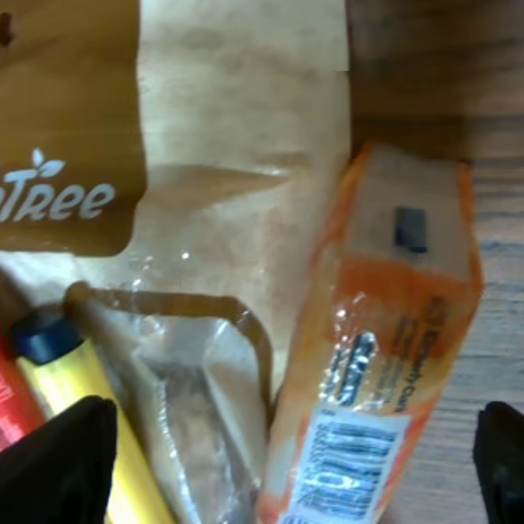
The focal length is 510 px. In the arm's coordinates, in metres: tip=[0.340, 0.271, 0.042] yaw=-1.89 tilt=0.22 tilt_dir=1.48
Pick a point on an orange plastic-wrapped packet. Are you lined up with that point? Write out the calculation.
Orange plastic-wrapped packet: at (395, 271)
Spot straight below the gripper: (297, 426)
Gap right in the image ≈ 0.015 m
Gap up in the image ≈ 0.038 m
Image right, in the arm's axes = (cos(yaw), sin(yaw)) = (cos(-1.89), sin(-1.89)) = (-0.314, -0.949)
Image up, in the arm's axes = (-sin(yaw), cos(yaw)) = (0.949, -0.314)
Move = gap right * image right + gap up * image up = 0.015 * (-0.314, -0.949) + 0.038 * (0.949, -0.314) = (0.031, -0.026) m
Goal = tip + move = (0.340, 0.271) + (0.031, -0.026) = (0.371, 0.245) m
Length of the move = sqrt(0.031^2 + (-0.026)^2) = 0.040 m
Lined up (within 0.02 m)? 0.040 >= 0.02, so no
